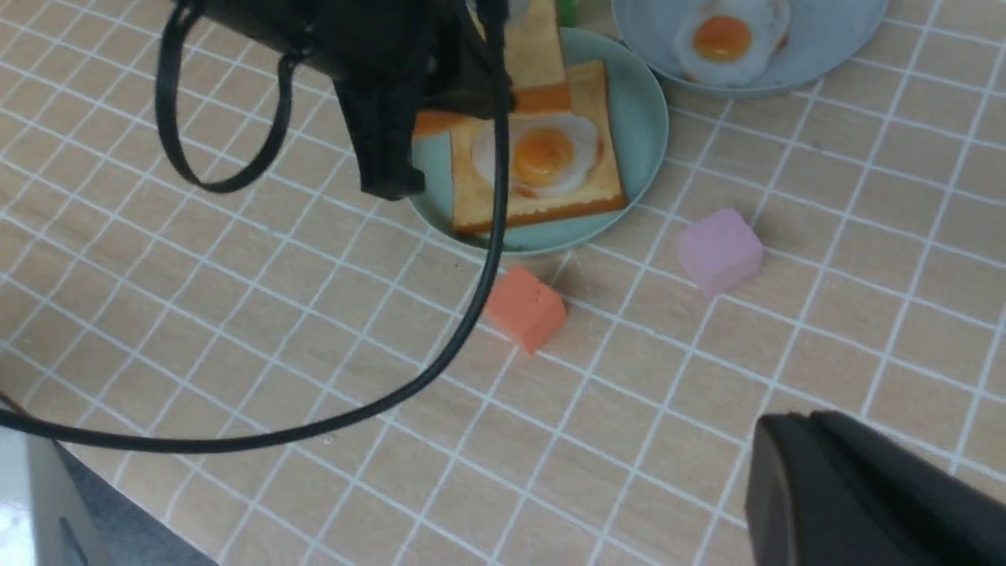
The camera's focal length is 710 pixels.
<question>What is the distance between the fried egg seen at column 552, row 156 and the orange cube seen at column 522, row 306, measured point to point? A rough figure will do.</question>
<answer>0.11m.</answer>
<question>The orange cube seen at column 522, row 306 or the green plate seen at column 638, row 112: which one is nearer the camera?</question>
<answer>The orange cube.</answer>
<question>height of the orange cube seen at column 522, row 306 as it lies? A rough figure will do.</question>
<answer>0.03m.</answer>
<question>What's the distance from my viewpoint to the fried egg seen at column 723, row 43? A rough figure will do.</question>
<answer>0.49m.</answer>
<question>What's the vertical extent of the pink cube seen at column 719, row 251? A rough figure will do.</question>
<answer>0.03m.</answer>
